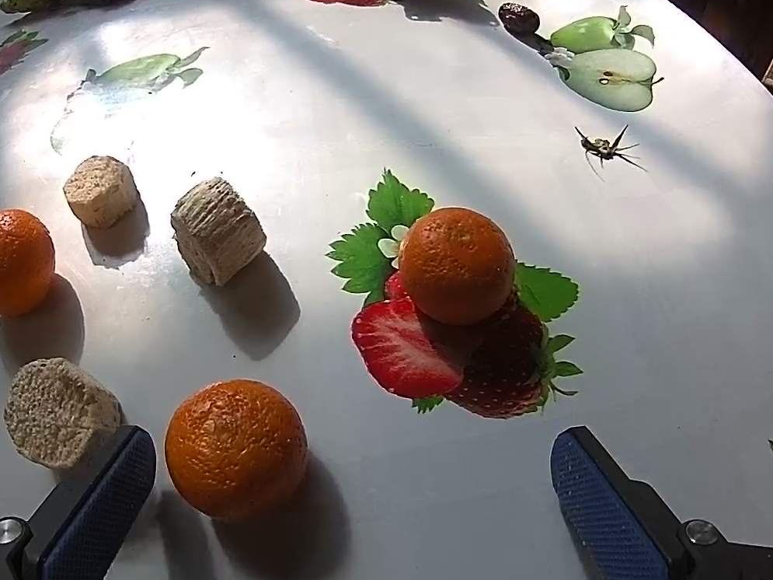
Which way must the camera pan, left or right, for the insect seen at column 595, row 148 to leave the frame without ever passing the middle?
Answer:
Left
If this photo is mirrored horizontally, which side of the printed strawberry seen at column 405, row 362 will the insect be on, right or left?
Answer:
Left
